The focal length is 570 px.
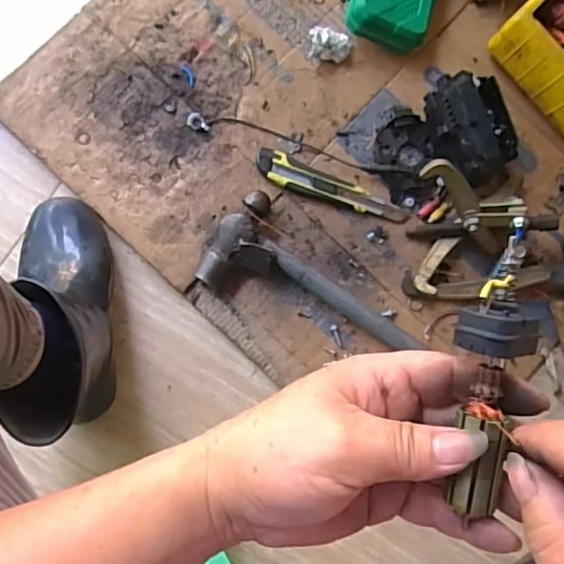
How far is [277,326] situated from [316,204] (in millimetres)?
155

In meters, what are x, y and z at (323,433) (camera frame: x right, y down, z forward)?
(0.017, 0.061, 0.232)

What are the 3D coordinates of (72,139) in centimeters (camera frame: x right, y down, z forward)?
(-24.8, -16.8, 68.0)

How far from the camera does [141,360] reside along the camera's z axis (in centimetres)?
66.2

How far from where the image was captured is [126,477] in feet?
0.808

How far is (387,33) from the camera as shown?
2.251 feet

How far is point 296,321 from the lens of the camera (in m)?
0.673

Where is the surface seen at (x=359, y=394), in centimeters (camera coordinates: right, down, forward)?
(3.4, 4.9, 25.0)

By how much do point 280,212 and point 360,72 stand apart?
0.210 m

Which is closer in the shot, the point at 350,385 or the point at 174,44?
the point at 350,385

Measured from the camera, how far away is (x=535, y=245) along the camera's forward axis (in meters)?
0.716

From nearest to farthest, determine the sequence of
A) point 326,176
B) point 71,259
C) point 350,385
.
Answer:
1. point 350,385
2. point 71,259
3. point 326,176

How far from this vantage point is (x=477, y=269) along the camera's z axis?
69.4 cm

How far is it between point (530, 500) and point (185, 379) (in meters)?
0.498

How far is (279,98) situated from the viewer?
70.6cm

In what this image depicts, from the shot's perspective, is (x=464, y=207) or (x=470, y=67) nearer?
(x=464, y=207)

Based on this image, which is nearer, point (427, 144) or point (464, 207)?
point (464, 207)

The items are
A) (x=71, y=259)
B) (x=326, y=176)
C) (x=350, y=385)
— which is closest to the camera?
(x=350, y=385)

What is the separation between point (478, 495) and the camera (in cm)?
24.1

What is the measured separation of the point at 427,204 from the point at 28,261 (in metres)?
0.465

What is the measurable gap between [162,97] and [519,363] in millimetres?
540

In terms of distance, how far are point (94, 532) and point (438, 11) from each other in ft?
2.429

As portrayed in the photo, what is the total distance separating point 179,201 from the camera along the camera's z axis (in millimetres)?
680
